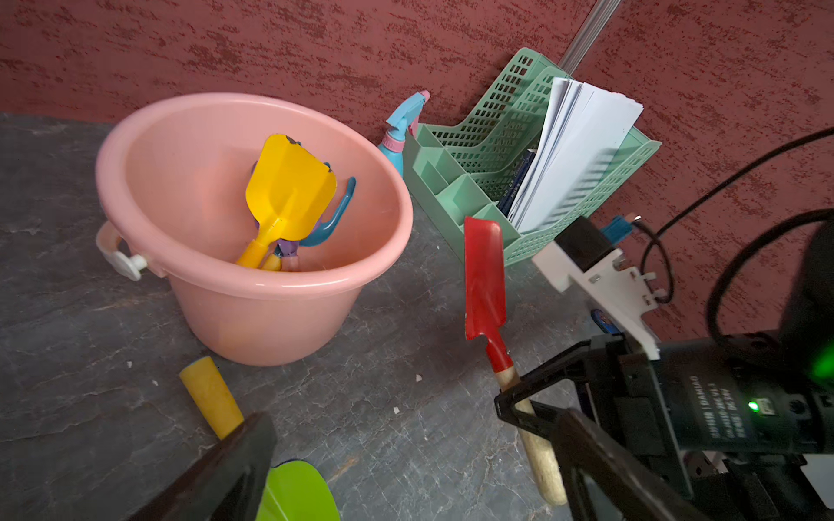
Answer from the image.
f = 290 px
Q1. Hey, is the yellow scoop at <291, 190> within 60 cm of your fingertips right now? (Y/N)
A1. Y

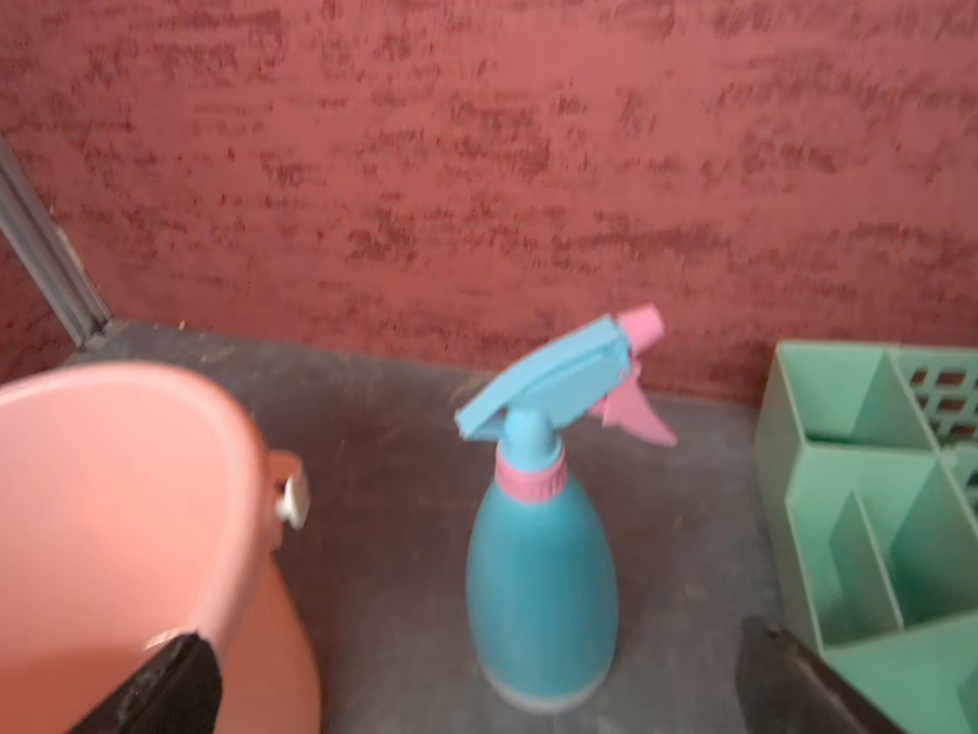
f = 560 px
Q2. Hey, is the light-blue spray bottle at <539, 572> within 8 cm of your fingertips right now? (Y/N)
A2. N

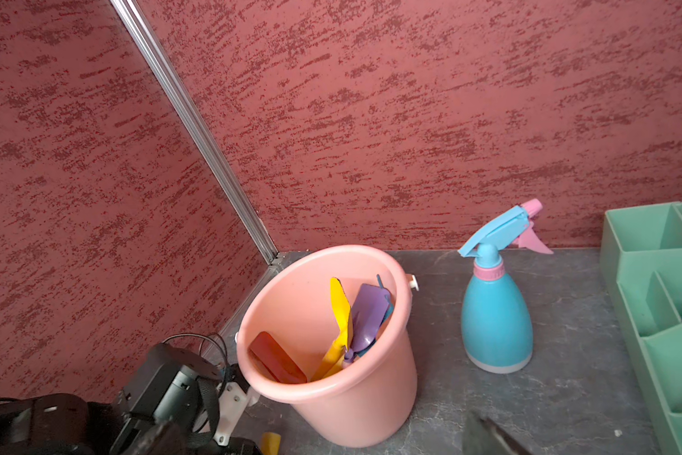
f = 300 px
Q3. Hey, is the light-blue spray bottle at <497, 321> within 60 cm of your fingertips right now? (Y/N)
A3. Y

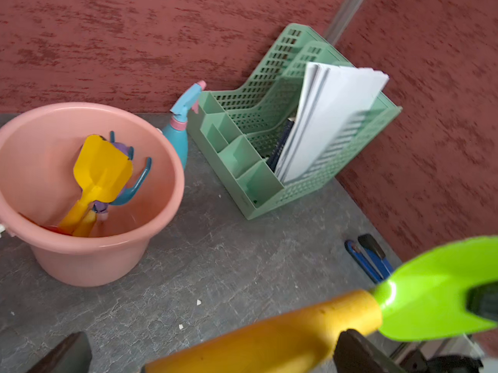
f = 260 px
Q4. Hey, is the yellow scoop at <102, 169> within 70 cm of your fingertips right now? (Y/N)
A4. Y

